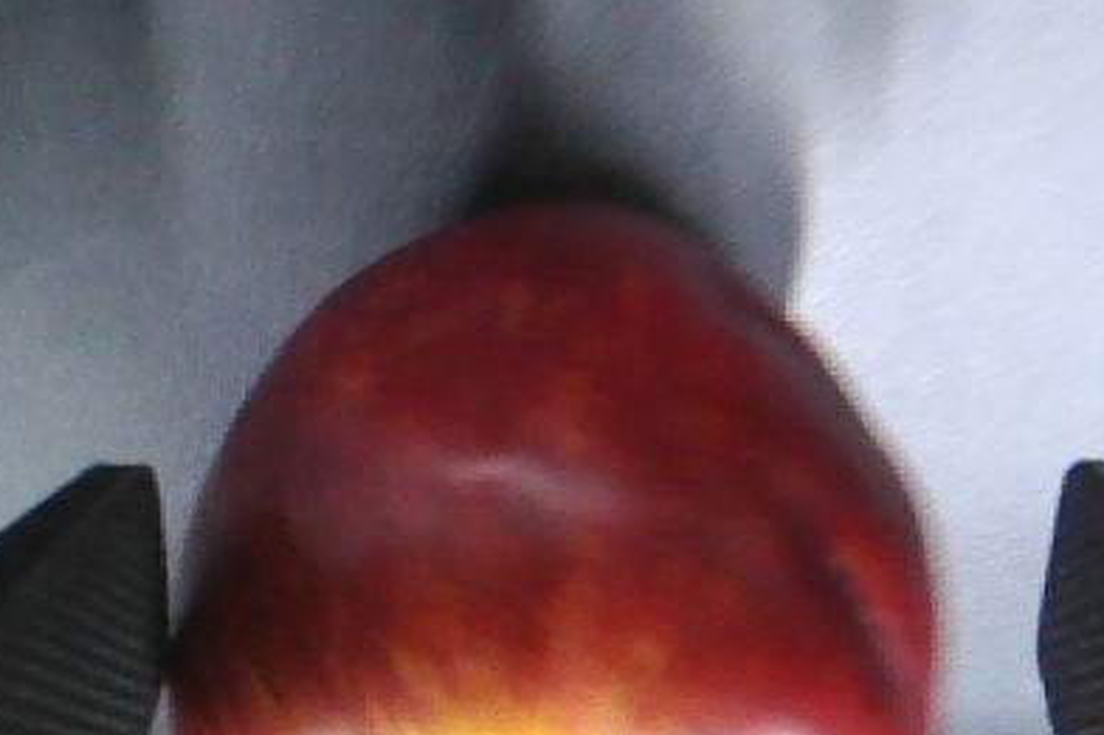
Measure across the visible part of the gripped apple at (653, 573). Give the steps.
Physical span ≈ 6.3 cm
Endpoints: (190, 573), (925, 573)
Span in the image = 925 − 190 = 735 px
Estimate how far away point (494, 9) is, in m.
0.166
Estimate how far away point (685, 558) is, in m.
0.108
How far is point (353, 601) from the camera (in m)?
0.108
